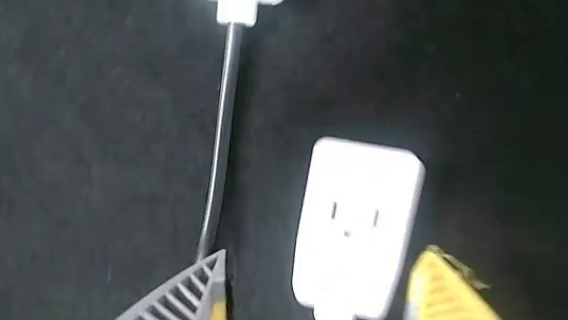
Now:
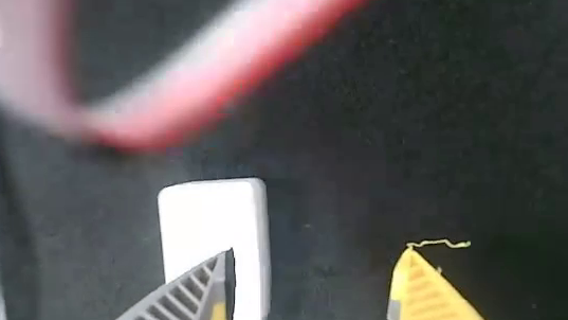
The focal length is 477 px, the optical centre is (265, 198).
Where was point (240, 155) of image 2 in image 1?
[537, 221]
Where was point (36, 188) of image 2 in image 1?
[274, 173]
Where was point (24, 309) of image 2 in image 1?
hidden
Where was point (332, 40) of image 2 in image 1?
out of view
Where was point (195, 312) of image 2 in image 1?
on the gripper
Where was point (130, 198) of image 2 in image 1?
hidden
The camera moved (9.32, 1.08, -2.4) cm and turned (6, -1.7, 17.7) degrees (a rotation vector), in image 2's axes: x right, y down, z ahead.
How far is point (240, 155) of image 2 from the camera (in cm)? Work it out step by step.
Match in image 1: (537, 221)
Lens distortion: small
Corrected for the turn = (537, 221) rotated by (-6, 1.7, -17.7) degrees = (558, 183)
Parallax in x = 558 − 240 = 318 px
Pixels from centre = 558 − 265 = 293 px
Depth = (focal length × move right − pixels from centre × move ahead) / parallax = (477 × 9.32 − 293 × (-2.4)) / 318 = (4445.64 − (-703.2)) / 318 = 5148.84 / 318 = 16.2 cm
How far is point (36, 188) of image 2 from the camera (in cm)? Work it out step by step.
Match in image 1: (274, 173)
Lens distortion: small
Corrected for the turn = (274, 173) rotated by (-6, 1.7, -17.7) degrees = (288, 218)
Parallax in x = 288 − 36 = 252 px
Pixels from centre = 288 − 265 = 23 px
Depth = (focal length × move right − pixels from centre × move ahead) / parallax = (477 × 9.32 − 23 × (-2.4)) / 252 = (4445.64 − (-55.2)) / 252 = 4500.84 / 252 = 17.9 cm
